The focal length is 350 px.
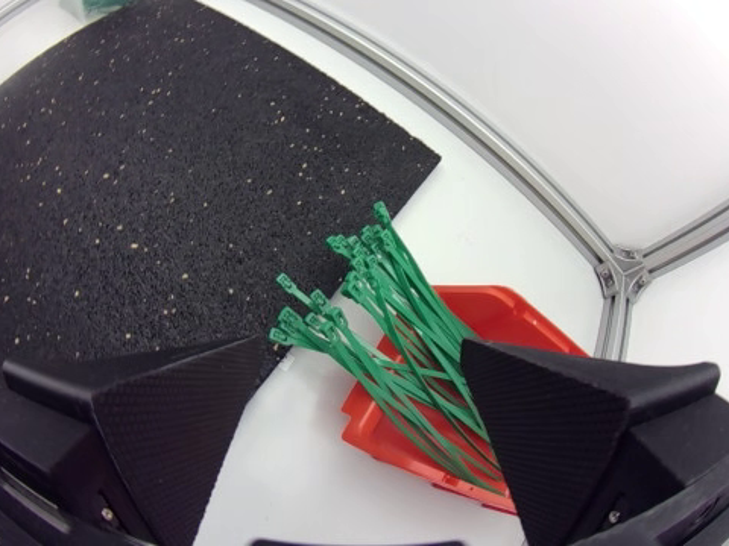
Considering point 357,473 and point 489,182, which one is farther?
point 489,182

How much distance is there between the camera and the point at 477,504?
0.942 feet

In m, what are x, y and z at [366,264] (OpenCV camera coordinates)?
(0.002, -0.006, 0.248)

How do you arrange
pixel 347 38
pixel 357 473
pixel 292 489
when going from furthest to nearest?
pixel 347 38 > pixel 357 473 > pixel 292 489

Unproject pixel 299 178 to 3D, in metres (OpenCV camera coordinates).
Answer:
(-0.066, -0.097, 0.340)

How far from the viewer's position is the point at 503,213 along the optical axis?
1.456 feet

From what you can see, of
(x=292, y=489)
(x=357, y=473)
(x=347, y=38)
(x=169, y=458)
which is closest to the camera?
(x=169, y=458)

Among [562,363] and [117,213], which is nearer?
[562,363]

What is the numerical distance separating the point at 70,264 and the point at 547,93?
0.597 metres

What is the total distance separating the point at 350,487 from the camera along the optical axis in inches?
10.26

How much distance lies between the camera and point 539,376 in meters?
0.074

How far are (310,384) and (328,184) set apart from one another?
19.9 centimetres

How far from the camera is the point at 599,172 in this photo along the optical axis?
0.414 m

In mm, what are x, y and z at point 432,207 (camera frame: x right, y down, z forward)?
(80, -78, 400)

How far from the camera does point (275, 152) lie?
34.2 centimetres

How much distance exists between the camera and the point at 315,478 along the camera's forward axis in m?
0.255

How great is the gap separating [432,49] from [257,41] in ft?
0.850

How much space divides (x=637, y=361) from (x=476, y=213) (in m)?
0.323

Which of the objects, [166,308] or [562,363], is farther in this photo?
[166,308]

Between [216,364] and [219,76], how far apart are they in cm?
40.5

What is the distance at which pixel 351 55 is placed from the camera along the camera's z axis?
0.459 m

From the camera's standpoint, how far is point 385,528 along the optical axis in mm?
254

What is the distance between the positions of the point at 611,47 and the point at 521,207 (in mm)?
274
